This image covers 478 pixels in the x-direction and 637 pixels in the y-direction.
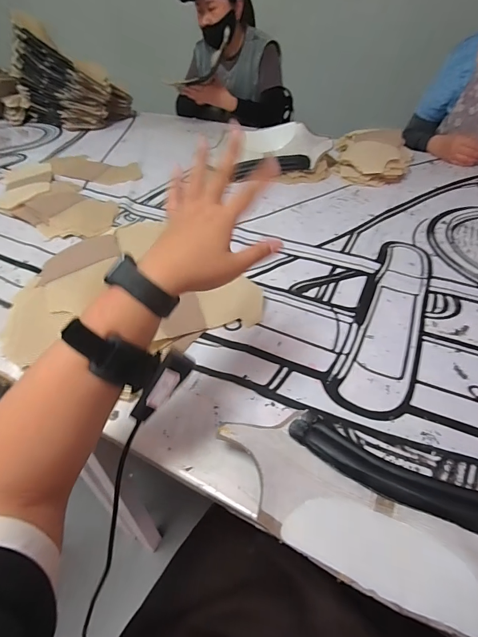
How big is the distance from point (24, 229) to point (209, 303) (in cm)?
52.8

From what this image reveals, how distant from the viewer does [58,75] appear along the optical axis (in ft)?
4.213

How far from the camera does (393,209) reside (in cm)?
86.6

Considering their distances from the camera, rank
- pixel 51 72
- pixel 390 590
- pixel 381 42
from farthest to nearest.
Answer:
pixel 381 42, pixel 51 72, pixel 390 590

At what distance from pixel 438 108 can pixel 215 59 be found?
0.817m

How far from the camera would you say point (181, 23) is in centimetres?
226.7

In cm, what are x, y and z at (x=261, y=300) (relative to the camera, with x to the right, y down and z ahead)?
(3.6, -2.9, 56.9)

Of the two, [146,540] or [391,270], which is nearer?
[391,270]

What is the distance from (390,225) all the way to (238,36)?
1237mm

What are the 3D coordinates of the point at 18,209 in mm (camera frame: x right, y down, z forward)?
(-526, -260, 846)

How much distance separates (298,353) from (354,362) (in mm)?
79

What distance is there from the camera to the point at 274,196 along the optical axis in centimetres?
90.9

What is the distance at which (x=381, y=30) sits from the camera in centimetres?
182.5

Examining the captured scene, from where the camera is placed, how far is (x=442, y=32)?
1.740 meters

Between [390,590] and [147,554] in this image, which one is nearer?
[390,590]

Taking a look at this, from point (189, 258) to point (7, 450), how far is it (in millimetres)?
194

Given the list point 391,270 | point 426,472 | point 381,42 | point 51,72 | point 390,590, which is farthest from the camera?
point 381,42

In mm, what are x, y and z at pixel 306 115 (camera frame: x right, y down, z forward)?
(419, -1267, 2208)

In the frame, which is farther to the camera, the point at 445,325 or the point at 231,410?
the point at 445,325

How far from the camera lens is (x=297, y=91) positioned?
2186 millimetres

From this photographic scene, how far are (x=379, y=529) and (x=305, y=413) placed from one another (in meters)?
0.136

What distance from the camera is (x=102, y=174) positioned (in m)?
1.024

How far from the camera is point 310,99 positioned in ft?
7.134
